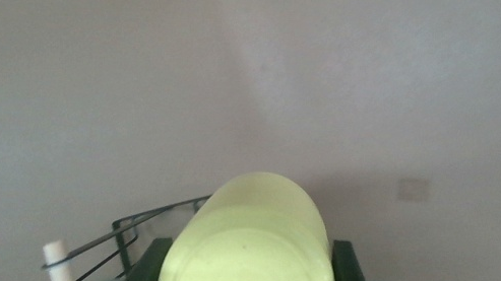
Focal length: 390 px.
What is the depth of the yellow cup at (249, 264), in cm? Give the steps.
Real size ~ 5.5 cm
Edge pixels: (164, 264), (329, 264)
Apparent size = 329 - 164 = 165 px
Depth = focal length * real size / apparent size = 390 * 5.5 / 165 = 13.0 cm
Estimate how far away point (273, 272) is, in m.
0.12
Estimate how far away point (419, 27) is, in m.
0.40
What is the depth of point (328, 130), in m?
0.41
